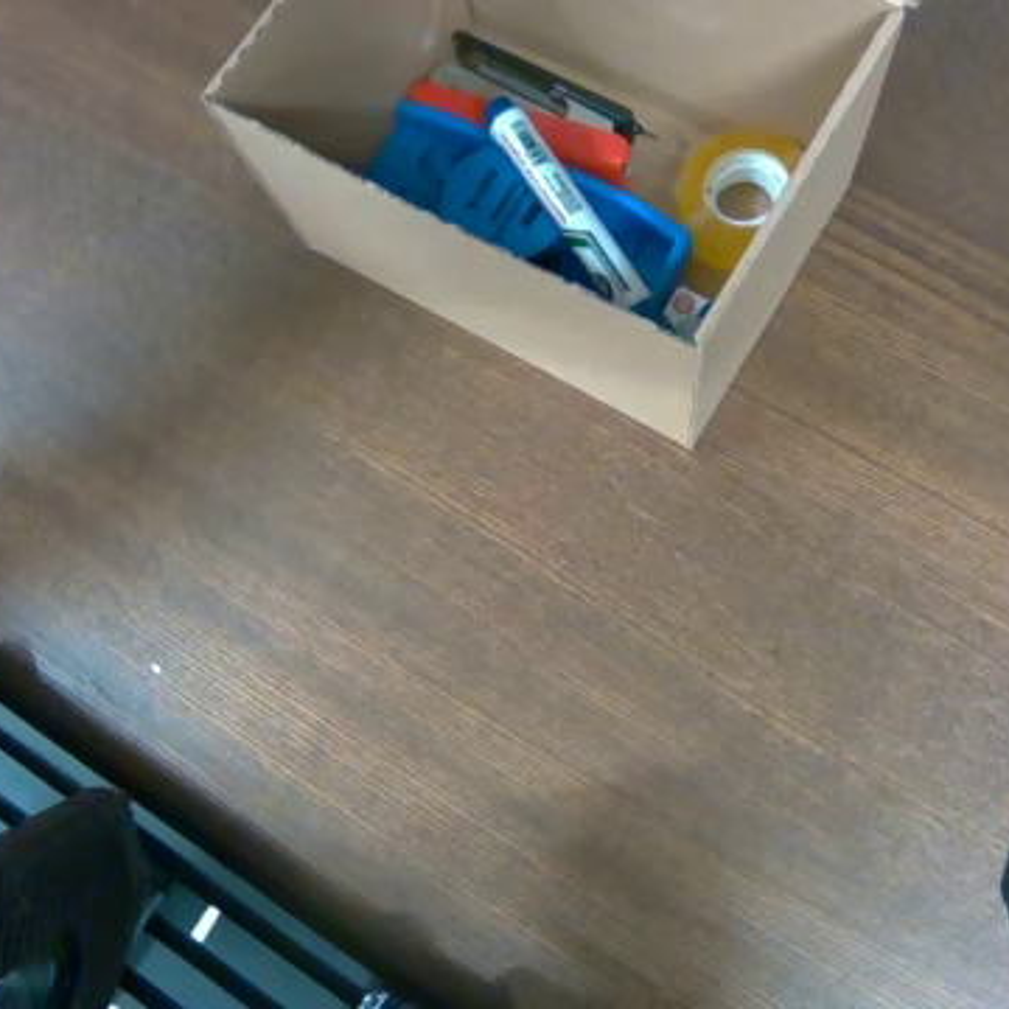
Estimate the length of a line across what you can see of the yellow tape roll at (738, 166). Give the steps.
Real size ≈ 5.8 cm
Edge pixels: (693, 258), (755, 133)
Size in the image = √((755 − 693)² + (258 − 133)²) = 140 px
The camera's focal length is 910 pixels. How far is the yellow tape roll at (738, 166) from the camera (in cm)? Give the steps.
Distance from the camera = focal length × real size ÷ size in the image = 910 × 5.8 ÷ 140 = 37.7 cm
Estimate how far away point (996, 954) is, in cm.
31.0
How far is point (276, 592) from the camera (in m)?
0.37
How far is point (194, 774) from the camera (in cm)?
35.2
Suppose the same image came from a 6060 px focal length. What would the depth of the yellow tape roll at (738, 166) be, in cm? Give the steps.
Distance from the camera = focal length × real size ÷ size in the image = 6060 × 5.8 ÷ 140 = 251.1 cm
